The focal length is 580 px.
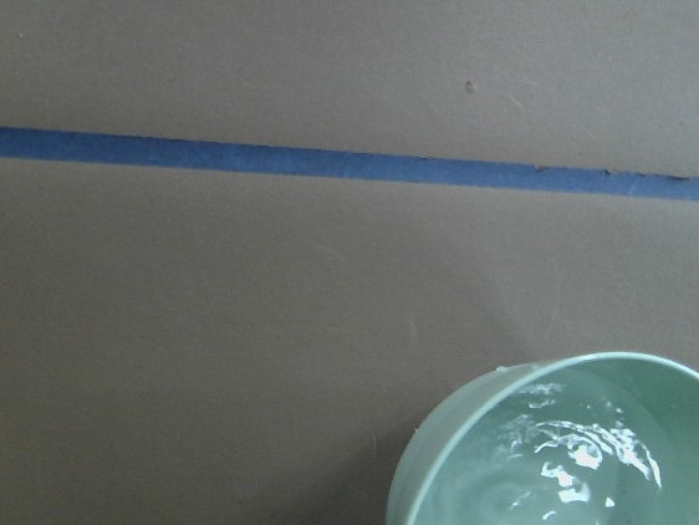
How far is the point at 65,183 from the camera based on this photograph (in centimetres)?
19.1

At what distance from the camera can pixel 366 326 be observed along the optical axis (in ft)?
0.684

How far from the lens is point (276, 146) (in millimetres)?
204

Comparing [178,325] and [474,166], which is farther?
[474,166]

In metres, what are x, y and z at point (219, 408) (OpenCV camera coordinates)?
(-0.045, 0.050, 0.198)

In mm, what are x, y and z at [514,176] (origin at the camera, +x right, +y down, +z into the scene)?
(63, -33, 220)

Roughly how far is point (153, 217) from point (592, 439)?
16.9 centimetres

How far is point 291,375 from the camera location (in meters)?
0.203

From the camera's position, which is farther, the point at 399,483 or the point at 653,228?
the point at 653,228

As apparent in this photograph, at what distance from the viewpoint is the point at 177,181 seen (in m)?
0.198

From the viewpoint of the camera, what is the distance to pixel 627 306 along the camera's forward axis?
0.227 m

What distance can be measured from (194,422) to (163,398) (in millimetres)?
13

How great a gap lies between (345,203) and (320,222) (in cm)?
1.1

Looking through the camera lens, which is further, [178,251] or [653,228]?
[653,228]

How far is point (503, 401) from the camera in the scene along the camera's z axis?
0.644ft

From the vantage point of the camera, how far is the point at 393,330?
0.210m

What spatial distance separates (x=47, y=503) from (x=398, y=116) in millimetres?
178

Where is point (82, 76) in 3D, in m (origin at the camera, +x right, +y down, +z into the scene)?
(-0.088, -0.061, 0.193)

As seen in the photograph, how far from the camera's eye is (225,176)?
0.201 m

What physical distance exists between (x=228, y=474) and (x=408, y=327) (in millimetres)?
81

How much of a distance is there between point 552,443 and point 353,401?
7.0 cm
